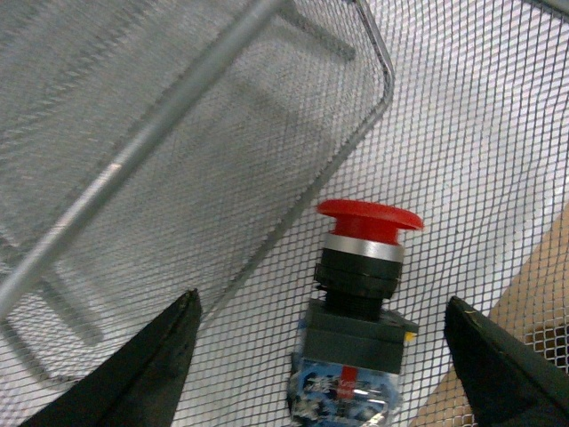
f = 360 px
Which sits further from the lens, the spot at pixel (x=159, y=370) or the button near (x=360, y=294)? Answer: The button near (x=360, y=294)
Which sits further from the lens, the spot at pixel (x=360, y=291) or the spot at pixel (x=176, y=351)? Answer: The spot at pixel (x=360, y=291)
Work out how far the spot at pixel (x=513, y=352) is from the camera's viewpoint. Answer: 7.6 centimetres
